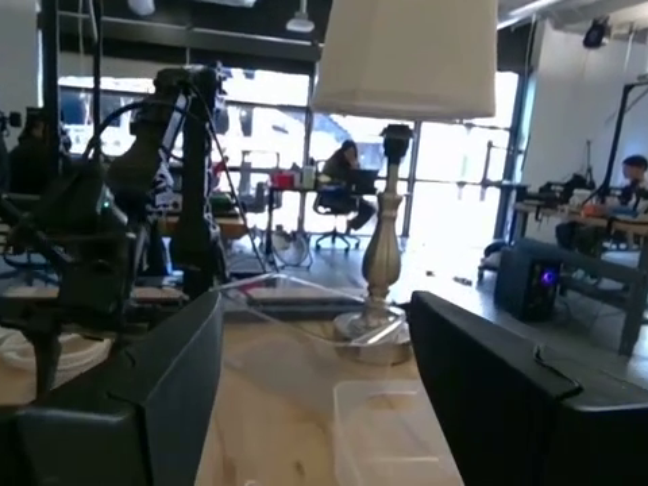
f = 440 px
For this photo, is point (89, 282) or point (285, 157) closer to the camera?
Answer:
point (89, 282)
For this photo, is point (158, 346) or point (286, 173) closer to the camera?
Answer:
point (158, 346)
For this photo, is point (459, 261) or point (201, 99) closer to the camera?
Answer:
point (201, 99)
